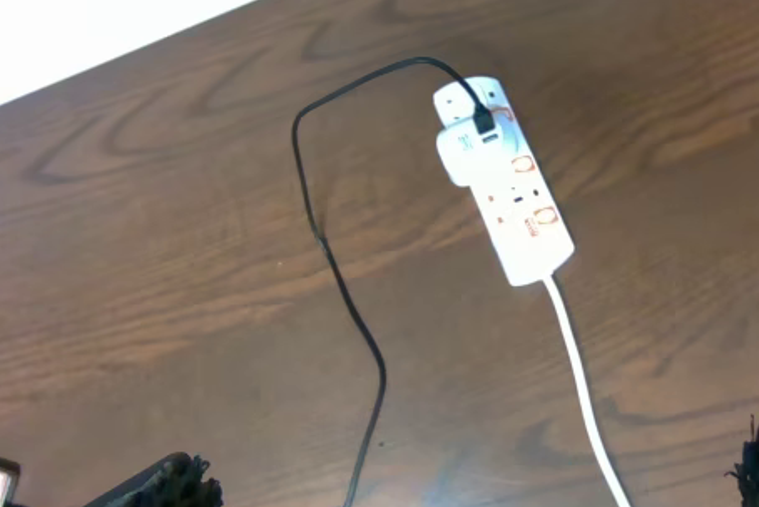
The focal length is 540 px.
[request] Ignoring left-right and up-down, how far ahead of the fingers along the approach axis is the white adapter @ (489, 159)?
[reply] 40.3 cm.
[request] Under 60 cm from my fingertips to the white strip @ (549, 281)? Return a boolean.
[reply] True
[request] How far left/right must the TCP travel to sit in line with the white adapter @ (489, 159)?
[reply] 2.5 cm to the right.
